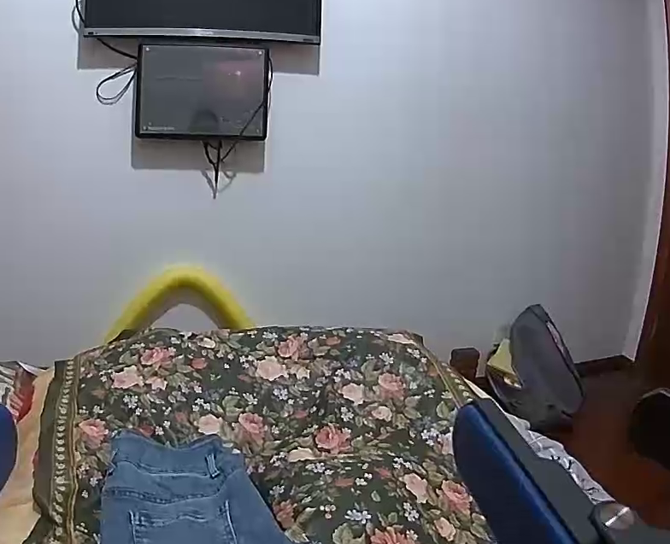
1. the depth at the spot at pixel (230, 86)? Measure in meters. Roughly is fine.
1.5 m
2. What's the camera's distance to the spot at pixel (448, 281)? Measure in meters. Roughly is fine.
2.0 m
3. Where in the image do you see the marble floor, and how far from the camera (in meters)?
I can't see the marble floor here.
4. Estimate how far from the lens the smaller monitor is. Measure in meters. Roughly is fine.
1.5 m
